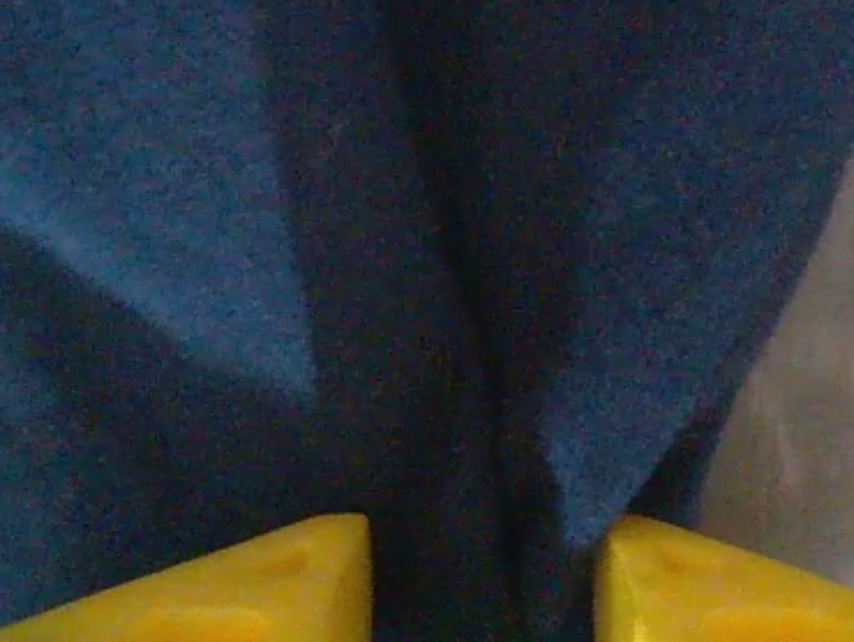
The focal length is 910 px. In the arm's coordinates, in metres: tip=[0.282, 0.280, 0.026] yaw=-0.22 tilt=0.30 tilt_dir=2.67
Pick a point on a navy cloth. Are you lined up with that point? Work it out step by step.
Navy cloth: at (298, 98)
Spot straight below the gripper: (488, 558)
Gap right in the picture ≈ -0.018 m
Gap up in the picture ≈ 0.047 m
Picture right, in the arm's axes = (cos(yaw), sin(yaw)) = (cos(-0.22), sin(-0.22)) = (0.976, -0.218)
Picture up, in the arm's axes = (-sin(yaw), cos(yaw)) = (0.218, 0.976)
Move = gap right * picture right + gap up * picture up = -0.018 * (0.976, -0.218) + 0.047 * (0.218, 0.976) = (-0.007, 0.050) m
Goal = tip + move = (0.282, 0.280) + (-0.007, 0.050) = (0.275, 0.330) m
Length of the move = sqrt((-0.007)^2 + 0.050^2) = 0.050 m
Lined up (within 0.02 m)? 0.050 >= 0.02, so no
